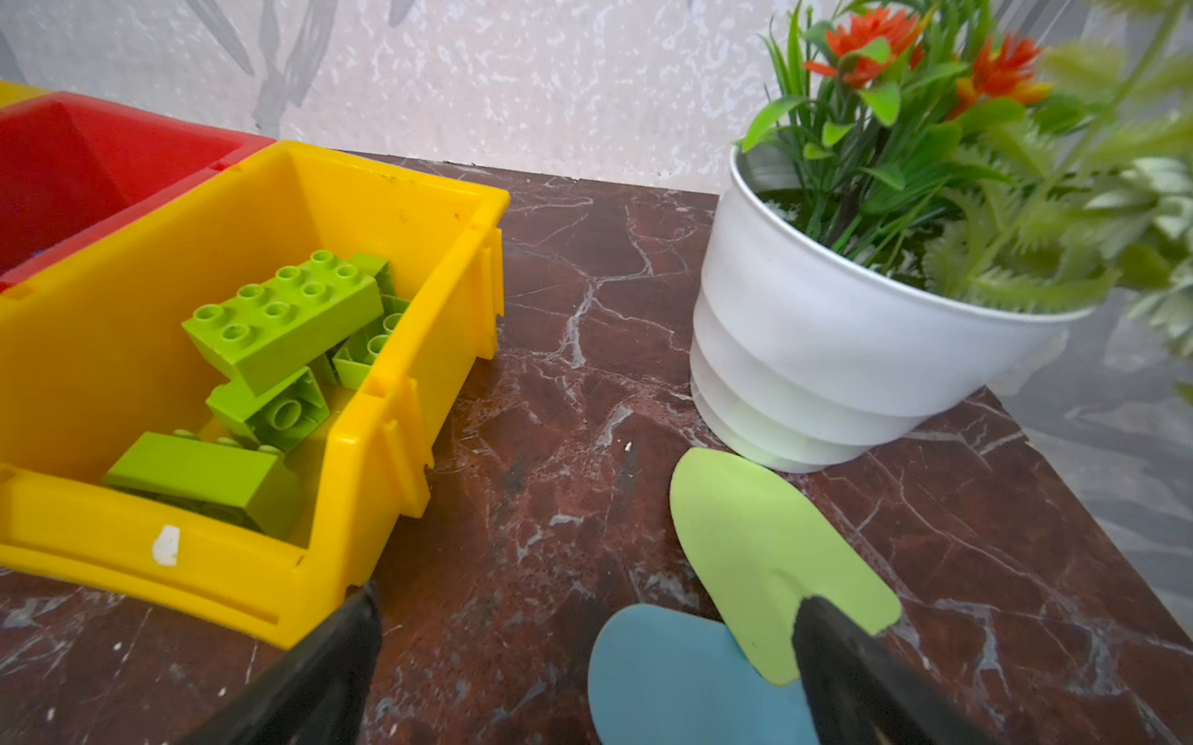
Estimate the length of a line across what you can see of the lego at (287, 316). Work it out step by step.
Physical size: about 3.6 cm
Opposite edges: (264, 282), (315, 356)
Apparent size = sqrt((315 - 264)^2 + (356 - 282)^2) = 90 px
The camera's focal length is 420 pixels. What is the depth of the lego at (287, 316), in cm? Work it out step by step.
Depth = focal length * physical size / apparent size = 420 * 3.6 / 90 = 16.8 cm
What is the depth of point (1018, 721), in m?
0.157
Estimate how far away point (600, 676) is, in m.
0.130
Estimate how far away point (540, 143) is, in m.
0.403
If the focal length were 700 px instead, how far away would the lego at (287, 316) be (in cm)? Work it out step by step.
Depth = focal length * physical size / apparent size = 700 * 3.6 / 90 = 28.0 cm
